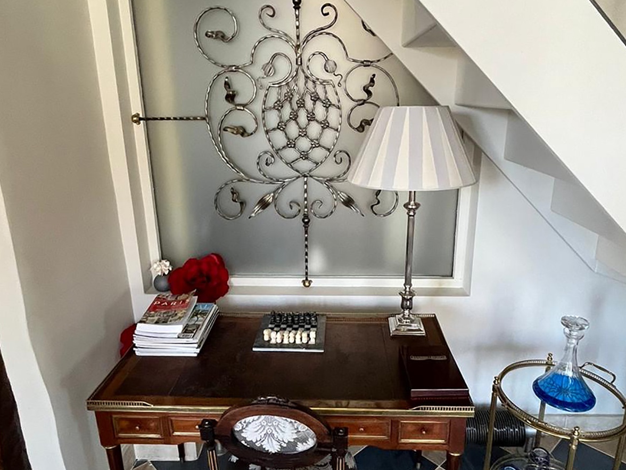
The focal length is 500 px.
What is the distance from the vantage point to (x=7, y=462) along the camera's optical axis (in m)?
1.47

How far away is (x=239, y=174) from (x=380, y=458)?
1.37 m

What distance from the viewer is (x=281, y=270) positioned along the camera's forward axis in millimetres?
2205

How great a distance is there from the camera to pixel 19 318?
1.47 metres

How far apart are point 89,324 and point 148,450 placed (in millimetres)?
703

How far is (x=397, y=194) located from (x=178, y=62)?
102cm

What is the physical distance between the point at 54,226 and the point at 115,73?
2.13 ft

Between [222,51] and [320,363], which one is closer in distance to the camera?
[320,363]

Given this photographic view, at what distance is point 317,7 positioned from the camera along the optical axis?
6.30 ft

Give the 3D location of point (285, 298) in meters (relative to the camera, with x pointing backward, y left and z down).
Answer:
(-2.15, 0.12, 0.28)

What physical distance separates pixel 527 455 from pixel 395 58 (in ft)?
5.64

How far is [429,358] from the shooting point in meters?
1.56

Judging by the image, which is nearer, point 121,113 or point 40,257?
point 40,257

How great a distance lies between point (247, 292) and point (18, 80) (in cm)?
112

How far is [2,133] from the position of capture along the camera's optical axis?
1.39 meters

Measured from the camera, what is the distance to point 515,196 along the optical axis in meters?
1.98

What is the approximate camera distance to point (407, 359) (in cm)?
157

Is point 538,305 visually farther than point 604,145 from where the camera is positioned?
Yes

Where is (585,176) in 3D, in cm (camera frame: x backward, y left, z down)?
(-110, -61, -13)

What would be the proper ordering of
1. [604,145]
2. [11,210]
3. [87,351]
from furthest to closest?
[87,351] > [11,210] > [604,145]

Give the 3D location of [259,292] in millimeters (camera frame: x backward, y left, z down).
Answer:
(-2149, 231, 249)

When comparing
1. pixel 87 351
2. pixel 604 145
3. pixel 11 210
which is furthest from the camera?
pixel 87 351

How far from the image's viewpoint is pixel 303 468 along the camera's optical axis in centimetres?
141
